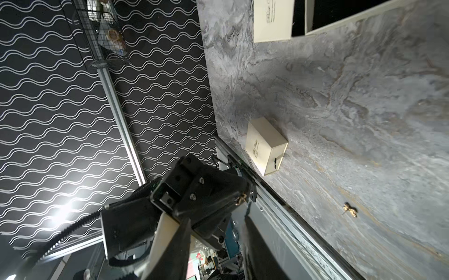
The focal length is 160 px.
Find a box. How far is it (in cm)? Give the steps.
Location: (265, 148)
Endpoints: (249, 122), (280, 165)
Apparent span = √((280 - 249)² + (165 - 122)²) = 53 px
Physical span ≈ 10.0 cm
Depth = focal length × physical span / apparent span = 160 × 10.0 / 53 = 30.2 cm
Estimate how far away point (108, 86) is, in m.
0.589
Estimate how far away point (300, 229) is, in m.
0.300
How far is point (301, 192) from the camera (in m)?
0.274
